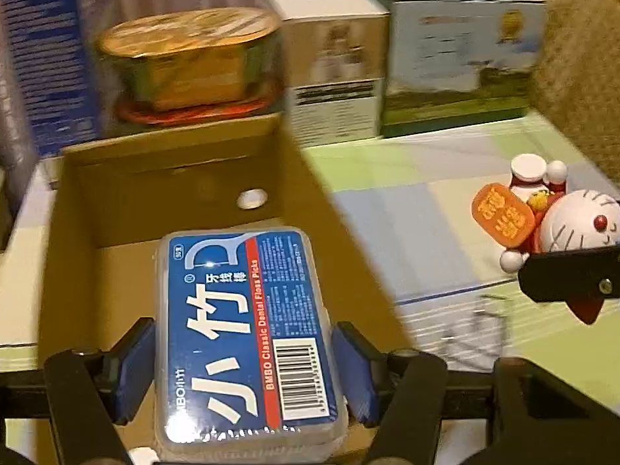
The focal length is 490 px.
Q1. Moving the blue label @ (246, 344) toward the cardboard box @ (465, 41): is that a move to the left or to the right in this view?
A1. right

Q2. to bring the cardboard box @ (465, 41) to the blue label, closer to camera or farther from camera?
A2. closer

Q3. Which way, up or down in the image, would the cardboard box @ (465, 41) have to slide to end up at the blue label?
A3. down

Q4. is the blue label more than 4 in across
A4. no

